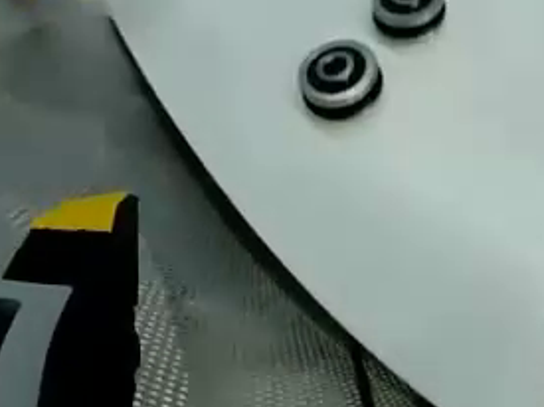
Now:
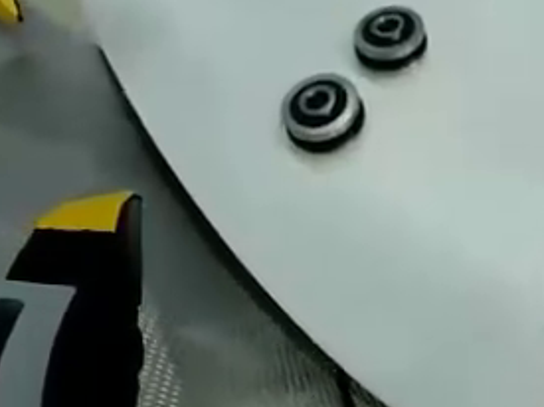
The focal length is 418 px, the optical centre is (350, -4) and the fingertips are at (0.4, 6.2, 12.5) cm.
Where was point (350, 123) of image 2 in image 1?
[368, 90]
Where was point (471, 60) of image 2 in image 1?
[485, 34]
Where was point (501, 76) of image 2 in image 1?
[518, 48]
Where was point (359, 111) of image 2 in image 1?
[376, 79]
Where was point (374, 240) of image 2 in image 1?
[391, 210]
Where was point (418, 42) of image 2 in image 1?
[436, 10]
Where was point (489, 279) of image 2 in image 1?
[500, 260]
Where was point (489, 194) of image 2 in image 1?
[504, 169]
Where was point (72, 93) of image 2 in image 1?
[86, 62]
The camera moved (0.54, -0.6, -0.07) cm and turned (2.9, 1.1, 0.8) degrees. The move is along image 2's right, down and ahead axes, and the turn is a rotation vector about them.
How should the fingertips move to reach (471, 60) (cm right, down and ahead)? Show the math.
Same point in image 1: (485, 34)
Lens distortion: small
Corrected for the turn = (485, 34) rotated by (-2.9, -1.1, -0.8) degrees = (478, 53)
Shift in x = 478 - 471 = 7 px, too small to triangulate
Estimated depth ≈ 23.4 cm
Right of the camera ≈ 7.1 cm
Down from the camera ≈ 3.7 cm
Offset = (right, down, depth) - fingertips = (7.1, 3.7, 23.4) - (0.4, 6.2, 12.5) = (6.7, -2.5, 10.9) cm
Between the fingers? no
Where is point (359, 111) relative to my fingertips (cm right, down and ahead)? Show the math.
Same point in image 1: (376, 79)
Lens distortion: too large to triangulate
Estimated depth ≈ 20.9 cm
Right of the camera ≈ 0.5 cm
Down from the camera ≈ 5.9 cm
Offset = (right, down, depth) - fingertips = (0.5, 5.9, 20.9) - (0.4, 6.2, 12.5) = (0.1, -0.3, 8.4) cm
Between the fingers? no
